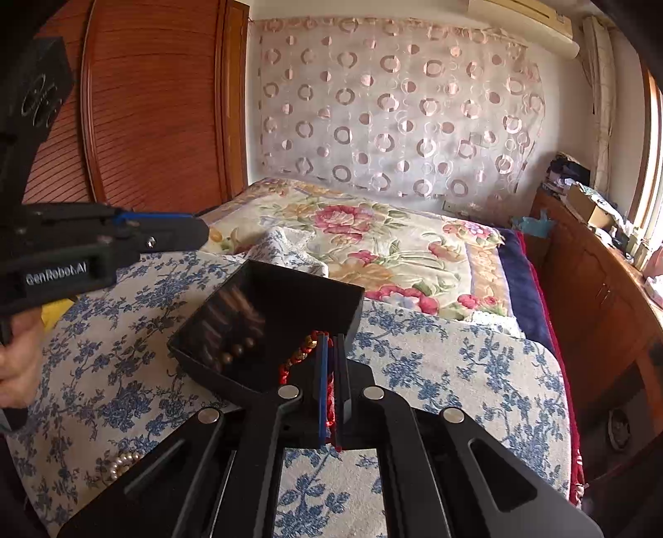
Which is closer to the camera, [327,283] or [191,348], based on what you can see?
[191,348]

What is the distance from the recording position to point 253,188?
1.28 m

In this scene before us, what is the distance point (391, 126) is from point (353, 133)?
0.979 feet

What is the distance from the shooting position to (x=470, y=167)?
156.5cm

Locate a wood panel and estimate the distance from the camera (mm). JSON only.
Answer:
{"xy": [145, 104], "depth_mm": 598}

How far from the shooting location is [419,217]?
116.5 cm

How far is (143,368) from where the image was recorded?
20.3 centimetres

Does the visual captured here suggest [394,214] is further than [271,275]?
Yes

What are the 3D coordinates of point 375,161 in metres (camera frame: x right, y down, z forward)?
(0.354, -0.914, 1.810)

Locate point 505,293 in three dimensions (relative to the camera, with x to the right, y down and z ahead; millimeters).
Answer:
(627, 49, 758)

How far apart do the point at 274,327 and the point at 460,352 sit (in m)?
0.20

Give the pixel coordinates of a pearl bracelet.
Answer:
[122,464]

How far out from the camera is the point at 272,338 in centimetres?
24.8

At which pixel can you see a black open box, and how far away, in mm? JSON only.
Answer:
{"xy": [290, 298], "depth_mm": 258}

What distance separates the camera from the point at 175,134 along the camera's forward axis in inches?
31.95

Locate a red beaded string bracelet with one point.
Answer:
[305, 352]

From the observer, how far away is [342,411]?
7.4cm

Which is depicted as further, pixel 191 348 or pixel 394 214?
pixel 394 214

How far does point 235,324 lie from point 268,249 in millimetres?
526

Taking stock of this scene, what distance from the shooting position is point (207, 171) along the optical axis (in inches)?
42.78

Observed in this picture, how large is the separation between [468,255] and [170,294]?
3.370 ft
